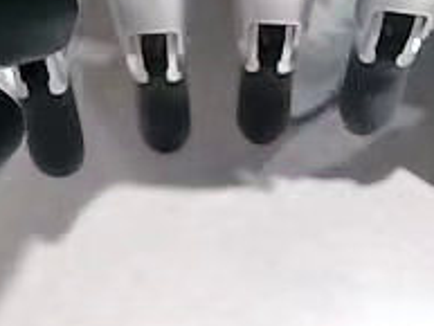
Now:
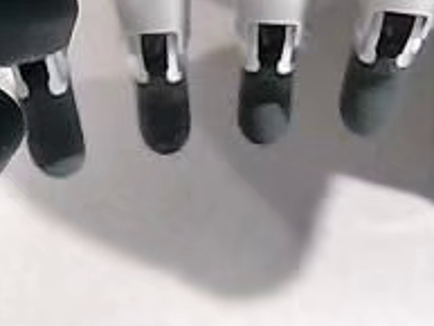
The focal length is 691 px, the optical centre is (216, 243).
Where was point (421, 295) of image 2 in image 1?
[265, 245]
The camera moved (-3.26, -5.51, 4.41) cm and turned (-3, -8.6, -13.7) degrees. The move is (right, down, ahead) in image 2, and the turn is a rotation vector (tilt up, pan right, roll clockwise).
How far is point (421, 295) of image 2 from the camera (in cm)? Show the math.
In image 1: (265, 245)
Lens distortion: small
Without the rotation = (265, 245) rotated by (3, 8.6, 13.7) degrees = (373, 233)
Shift in y = 233 - 295 = -62 px
Pixels from centre = 233 - 243 = -10 px
Depth = (focal length * move down - pixels from centre * move ahead) / shift = (691 * (-5.51) - (-10) * 4.41) / (-62) = (-3807.41 - (-44.1)) / (-62) = -3763.31 / (-62) = 60.7 cm
